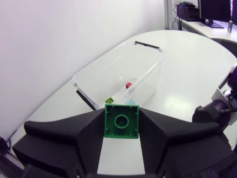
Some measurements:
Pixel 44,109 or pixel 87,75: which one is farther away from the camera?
pixel 44,109

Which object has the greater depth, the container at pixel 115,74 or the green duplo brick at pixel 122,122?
container

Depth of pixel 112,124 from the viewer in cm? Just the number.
9.6

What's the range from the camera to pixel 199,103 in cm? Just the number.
36.0

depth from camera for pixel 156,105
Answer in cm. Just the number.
41.0

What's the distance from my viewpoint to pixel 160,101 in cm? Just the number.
41.3

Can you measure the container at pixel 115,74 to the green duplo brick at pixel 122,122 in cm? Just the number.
36.1

